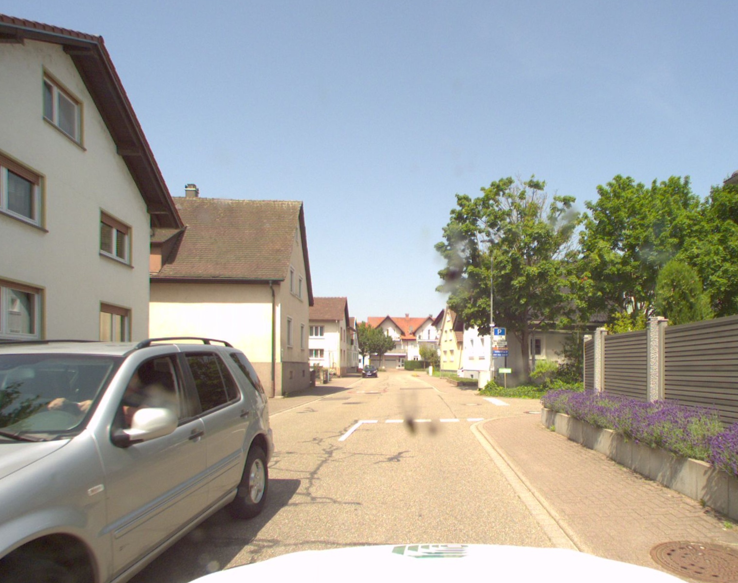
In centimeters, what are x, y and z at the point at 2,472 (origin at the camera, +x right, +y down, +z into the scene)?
(-169, 84, 230)

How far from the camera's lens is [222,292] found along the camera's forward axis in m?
22.4

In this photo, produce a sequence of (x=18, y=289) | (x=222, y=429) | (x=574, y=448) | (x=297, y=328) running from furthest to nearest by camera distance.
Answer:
(x=297, y=328) > (x=18, y=289) > (x=574, y=448) > (x=222, y=429)

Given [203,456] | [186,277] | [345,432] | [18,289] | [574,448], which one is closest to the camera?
[203,456]

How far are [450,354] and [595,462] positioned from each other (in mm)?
55735

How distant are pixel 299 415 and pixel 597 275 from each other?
17.5 meters

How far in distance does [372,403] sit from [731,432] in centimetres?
1534

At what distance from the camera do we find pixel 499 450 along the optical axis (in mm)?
7542

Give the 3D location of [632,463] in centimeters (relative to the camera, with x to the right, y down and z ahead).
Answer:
(356, 225, 570)

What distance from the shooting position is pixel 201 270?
22.6 m

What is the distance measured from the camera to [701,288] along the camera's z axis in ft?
21.2

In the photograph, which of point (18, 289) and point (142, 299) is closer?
point (18, 289)

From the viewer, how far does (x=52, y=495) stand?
2.27 metres

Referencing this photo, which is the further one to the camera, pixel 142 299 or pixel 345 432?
pixel 142 299

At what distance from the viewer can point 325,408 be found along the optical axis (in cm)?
1654

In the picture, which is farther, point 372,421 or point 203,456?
point 372,421

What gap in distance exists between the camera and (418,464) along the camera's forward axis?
6.72 metres

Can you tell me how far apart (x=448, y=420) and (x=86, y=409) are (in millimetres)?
9443

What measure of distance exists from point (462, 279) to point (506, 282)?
4.18m

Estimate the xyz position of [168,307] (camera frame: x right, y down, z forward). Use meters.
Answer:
(-8.79, 0.81, 22.37)

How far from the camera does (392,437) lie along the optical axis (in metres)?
9.46

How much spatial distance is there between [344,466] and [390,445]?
1909 mm

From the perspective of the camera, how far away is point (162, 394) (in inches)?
167
